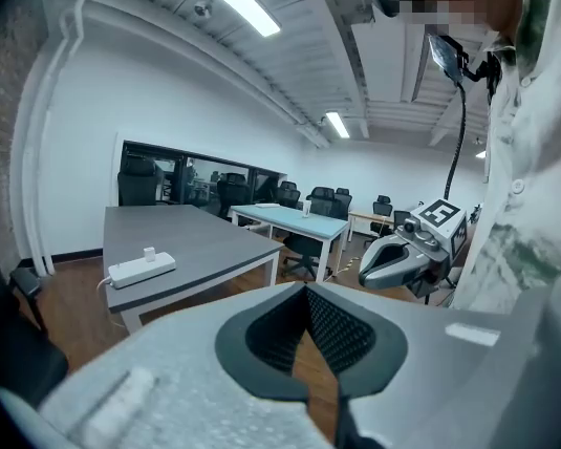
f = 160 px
Input: From this vantage point, how far off is pixel (362, 114)?
Output: 2.10 metres.
Input: Who is nearer to the camera, the grey table at (207, 255) or pixel (300, 151)?
Output: The grey table at (207, 255).
Input: Check whether pixel (404, 246) lies at a greater depth than pixel (368, 192).
Output: No.
